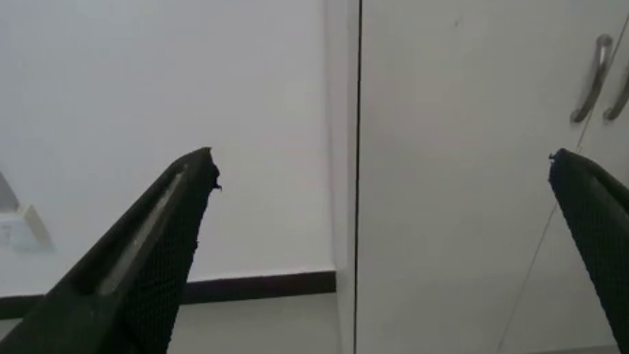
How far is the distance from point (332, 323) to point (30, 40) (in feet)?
1.996

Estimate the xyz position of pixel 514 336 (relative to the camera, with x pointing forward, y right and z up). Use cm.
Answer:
(62.3, 28.9, -23.1)

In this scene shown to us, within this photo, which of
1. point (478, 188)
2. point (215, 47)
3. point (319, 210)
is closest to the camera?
point (478, 188)

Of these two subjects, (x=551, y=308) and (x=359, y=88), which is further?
(x=551, y=308)

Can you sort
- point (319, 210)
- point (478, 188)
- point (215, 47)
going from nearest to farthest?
point (478, 188)
point (215, 47)
point (319, 210)

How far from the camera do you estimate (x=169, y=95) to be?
59.9 centimetres

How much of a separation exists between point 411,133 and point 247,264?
49.6cm

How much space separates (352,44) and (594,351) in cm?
73.7

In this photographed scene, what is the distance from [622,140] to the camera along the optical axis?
39.5 cm

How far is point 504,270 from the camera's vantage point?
20.15 inches

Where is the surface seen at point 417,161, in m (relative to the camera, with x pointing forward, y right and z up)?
(0.390, 0.091, 0.014)

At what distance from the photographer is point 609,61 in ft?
1.118

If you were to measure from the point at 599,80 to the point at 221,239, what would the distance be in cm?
58.5

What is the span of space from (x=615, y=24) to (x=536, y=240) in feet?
0.803

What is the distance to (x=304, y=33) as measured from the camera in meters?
0.559

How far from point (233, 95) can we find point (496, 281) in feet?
1.342

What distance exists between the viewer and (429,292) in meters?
0.522

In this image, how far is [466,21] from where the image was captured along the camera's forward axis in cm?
31.7

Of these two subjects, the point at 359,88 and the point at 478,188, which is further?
the point at 478,188

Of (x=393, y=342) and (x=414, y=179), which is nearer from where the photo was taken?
(x=414, y=179)

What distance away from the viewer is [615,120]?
381 millimetres

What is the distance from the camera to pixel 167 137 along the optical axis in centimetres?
63.4

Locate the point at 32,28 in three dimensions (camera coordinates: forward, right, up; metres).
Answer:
(0.542, -0.324, 0.172)
